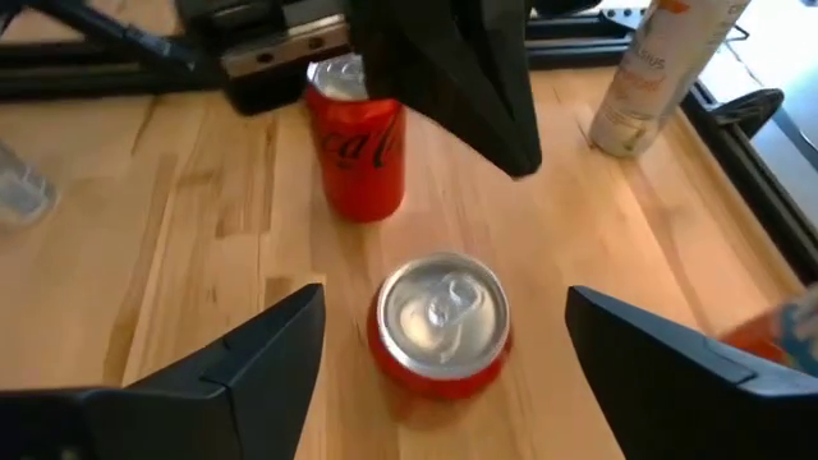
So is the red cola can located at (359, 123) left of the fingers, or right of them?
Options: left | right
left
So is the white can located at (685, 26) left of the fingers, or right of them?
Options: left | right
right
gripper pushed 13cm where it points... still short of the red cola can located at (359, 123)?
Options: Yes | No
Yes
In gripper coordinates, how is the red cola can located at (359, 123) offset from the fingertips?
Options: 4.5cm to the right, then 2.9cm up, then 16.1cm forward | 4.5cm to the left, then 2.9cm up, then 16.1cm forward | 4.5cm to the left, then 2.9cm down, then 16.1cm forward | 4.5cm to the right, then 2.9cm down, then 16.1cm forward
4.5cm to the left, then 2.9cm up, then 16.1cm forward
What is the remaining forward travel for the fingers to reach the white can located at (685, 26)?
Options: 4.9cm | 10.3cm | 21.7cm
21.7cm
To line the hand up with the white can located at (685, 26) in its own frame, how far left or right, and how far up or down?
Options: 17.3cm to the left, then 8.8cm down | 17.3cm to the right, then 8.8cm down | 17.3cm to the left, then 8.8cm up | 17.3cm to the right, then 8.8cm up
17.3cm to the right, then 8.8cm up
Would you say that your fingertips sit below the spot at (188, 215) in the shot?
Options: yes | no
yes
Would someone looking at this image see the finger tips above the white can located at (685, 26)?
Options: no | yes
no
